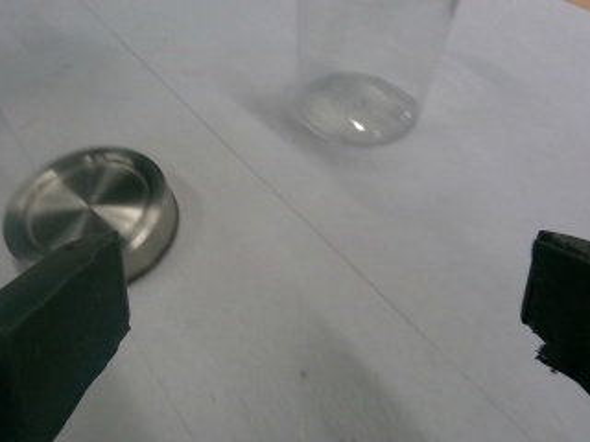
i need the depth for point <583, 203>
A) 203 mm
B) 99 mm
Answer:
A
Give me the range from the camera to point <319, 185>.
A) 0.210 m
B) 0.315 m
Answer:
A
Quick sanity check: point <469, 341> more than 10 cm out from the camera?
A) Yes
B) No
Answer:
A
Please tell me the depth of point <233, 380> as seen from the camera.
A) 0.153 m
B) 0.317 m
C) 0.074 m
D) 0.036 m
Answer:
A
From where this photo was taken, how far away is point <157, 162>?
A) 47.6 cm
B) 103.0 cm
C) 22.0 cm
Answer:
C
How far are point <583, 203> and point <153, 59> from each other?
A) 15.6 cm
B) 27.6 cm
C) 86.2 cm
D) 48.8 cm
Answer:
B
